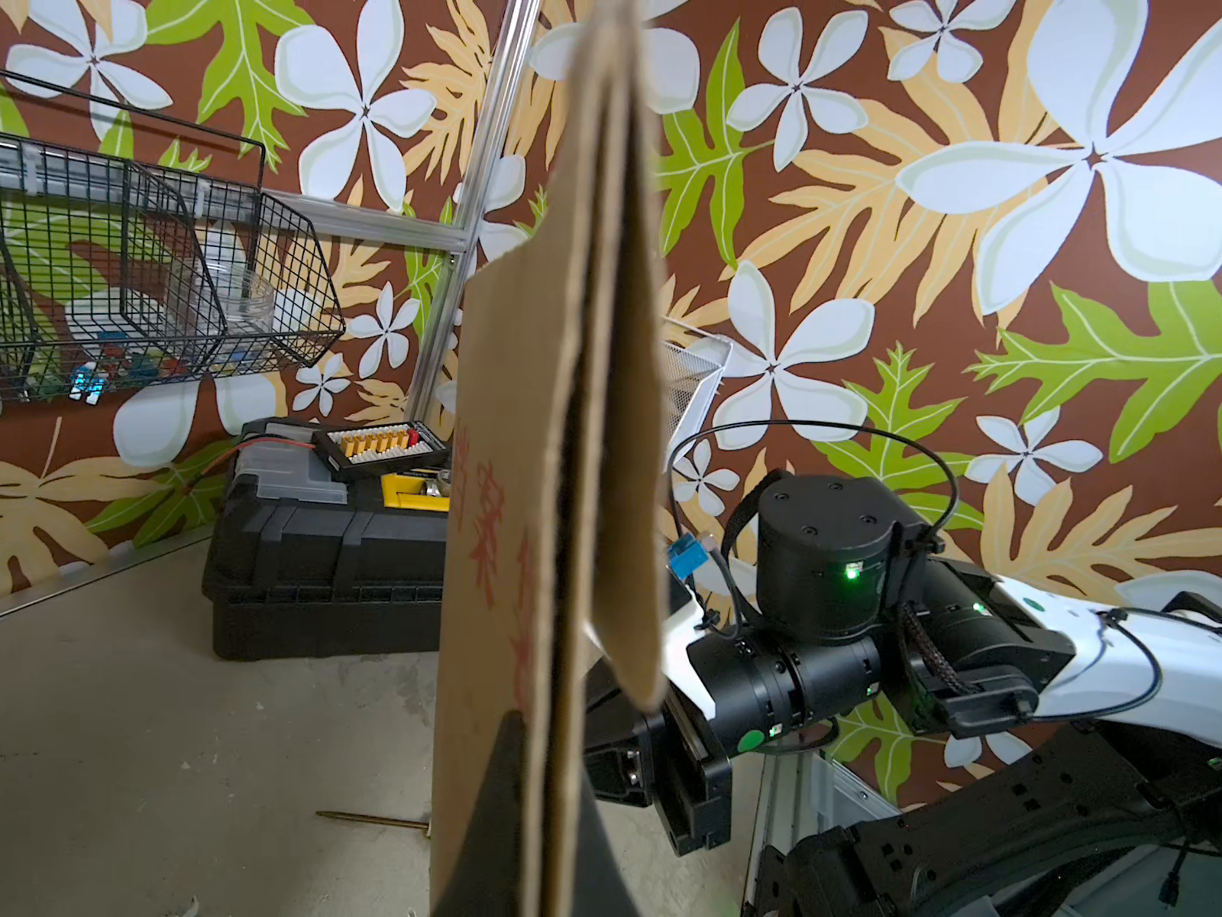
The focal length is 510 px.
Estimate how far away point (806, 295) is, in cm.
60.8
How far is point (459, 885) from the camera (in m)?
0.06
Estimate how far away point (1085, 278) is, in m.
0.49
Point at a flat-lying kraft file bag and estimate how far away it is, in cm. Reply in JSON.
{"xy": [561, 403], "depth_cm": 7.1}
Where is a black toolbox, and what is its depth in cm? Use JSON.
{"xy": [322, 575], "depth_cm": 49.9}
